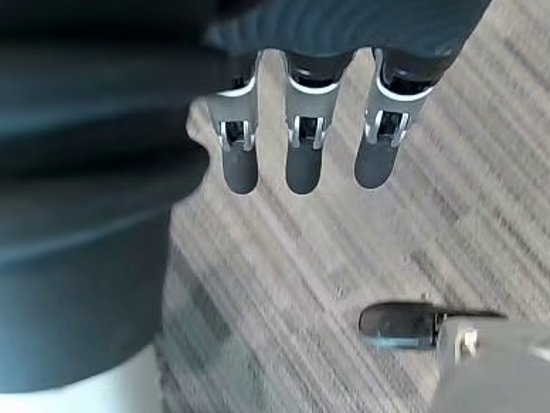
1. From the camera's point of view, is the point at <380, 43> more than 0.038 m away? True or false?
True
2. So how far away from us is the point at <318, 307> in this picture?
Somewhere near 0.603 m.
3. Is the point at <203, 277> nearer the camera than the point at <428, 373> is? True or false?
False
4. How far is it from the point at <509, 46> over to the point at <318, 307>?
0.431 m or so.
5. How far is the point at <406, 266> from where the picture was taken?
I'd estimate 0.588 m.
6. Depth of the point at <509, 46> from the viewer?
0.611 m or so.
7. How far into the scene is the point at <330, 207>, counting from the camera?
It's about 0.625 m away.
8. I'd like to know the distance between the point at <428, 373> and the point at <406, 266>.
Roughly 0.147 m in a straight line.
